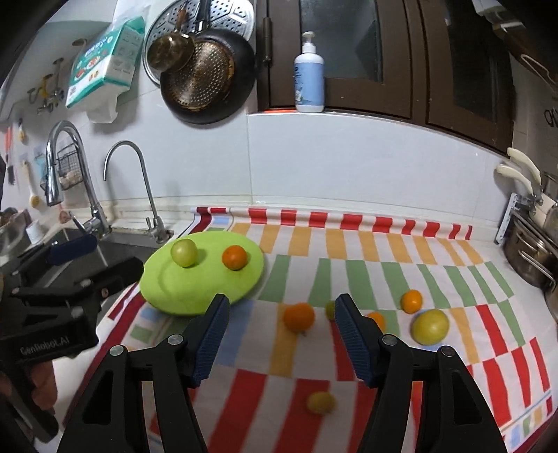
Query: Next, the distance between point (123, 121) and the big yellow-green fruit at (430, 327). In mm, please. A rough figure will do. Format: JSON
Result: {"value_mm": 790}
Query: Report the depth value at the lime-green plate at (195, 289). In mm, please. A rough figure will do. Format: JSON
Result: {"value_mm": 315}
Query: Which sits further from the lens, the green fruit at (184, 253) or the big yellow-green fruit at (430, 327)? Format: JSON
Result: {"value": "green fruit"}
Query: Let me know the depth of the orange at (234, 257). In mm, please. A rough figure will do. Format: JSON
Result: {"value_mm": 339}
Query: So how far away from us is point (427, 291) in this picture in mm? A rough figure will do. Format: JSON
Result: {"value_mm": 299}
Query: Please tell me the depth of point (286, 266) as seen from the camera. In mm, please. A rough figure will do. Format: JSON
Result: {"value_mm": 372}
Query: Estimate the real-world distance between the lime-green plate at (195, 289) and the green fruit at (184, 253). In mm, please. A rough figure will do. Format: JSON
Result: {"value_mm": 67}
